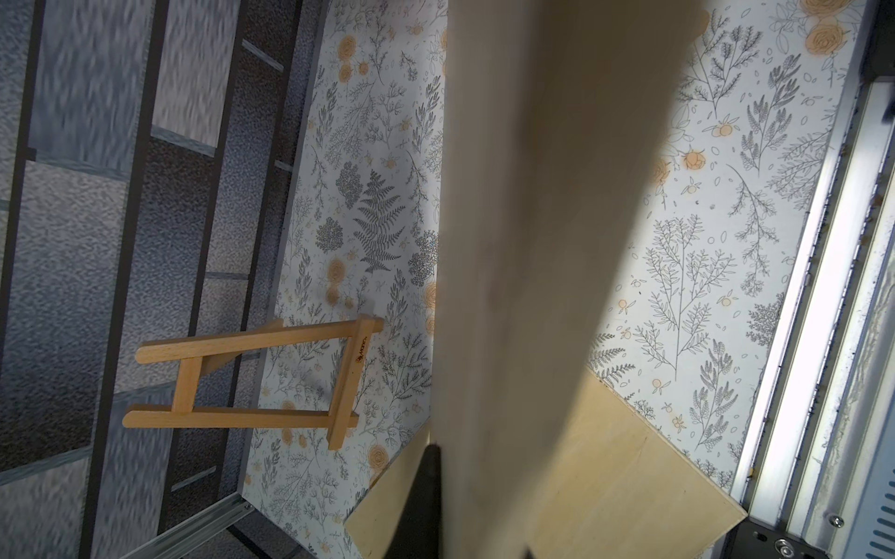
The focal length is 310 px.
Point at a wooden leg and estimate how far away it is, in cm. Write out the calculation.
Location: (343, 398)
Edges: (330, 449), (365, 314)
Span in pixels = sqrt((365 - 330)^2 + (449 - 314)^2) = 139 px
Actual span ≈ 19.2 cm
Distance from the camera = focal length * actual span / span in pixels = 310 * 19.2 / 139 = 42.8 cm
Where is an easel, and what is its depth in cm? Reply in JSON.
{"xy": [203, 354], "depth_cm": 34.5}
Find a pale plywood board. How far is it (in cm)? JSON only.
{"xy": [629, 501], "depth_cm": 35.1}
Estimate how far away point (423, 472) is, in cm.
7.9
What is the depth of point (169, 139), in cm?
44.7
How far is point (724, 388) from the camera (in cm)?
32.7
